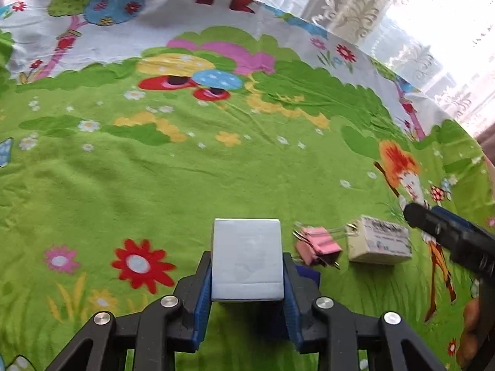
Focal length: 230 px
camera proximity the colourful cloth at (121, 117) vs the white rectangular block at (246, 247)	white rectangular block
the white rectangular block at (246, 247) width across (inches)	1.3
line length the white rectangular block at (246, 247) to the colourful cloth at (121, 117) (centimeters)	15.4
